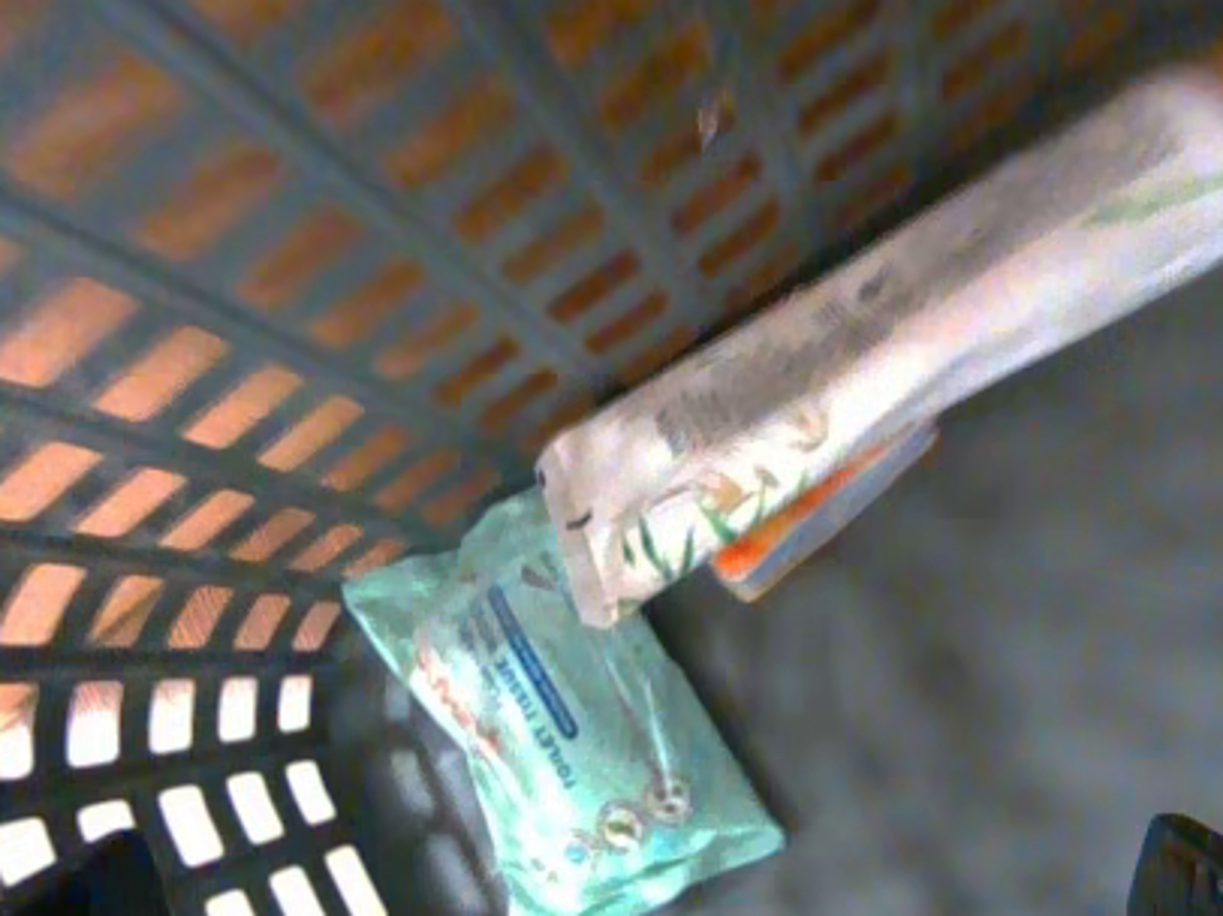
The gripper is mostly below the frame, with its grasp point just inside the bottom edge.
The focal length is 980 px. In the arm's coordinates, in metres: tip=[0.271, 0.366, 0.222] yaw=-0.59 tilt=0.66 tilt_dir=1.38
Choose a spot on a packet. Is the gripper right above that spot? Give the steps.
Packet: at (609, 784)
Where the gripper would land: (844, 750)
Error right in the picture ≈ -0.060 m
Error up in the picture ≈ -0.010 m
Picture right, in the arm's axes = (cos(yaw), sin(yaw)) = (cos(-0.59), sin(-0.59)) = (0.831, -0.556)
Picture up, in the arm's axes = (-sin(yaw), cos(yaw)) = (0.556, 0.831)
Move = error right × picture right + error up × picture up = -0.060 × (0.831, -0.556) + (-0.010) × (0.556, 0.831) = (-0.055, 0.025) m
New position = tip + move = (0.271, 0.366) + (-0.055, 0.025) = (0.216, 0.391) m
Distance to move = √((-0.055)² + 0.025²) = 0.060 m
Lined up (within 0.02 m)? 0.060 ≥ 0.02, so no
